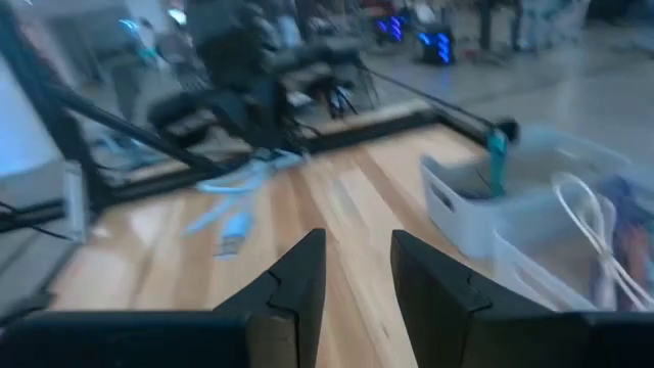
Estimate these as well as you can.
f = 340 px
Quick one: depth of the white bin seen at (x=548, y=152)?
A) 447 mm
B) 237 mm
A
Relative to my gripper, is the white bin seen at (x=548, y=152) on the left or the right?
A) left
B) right
B
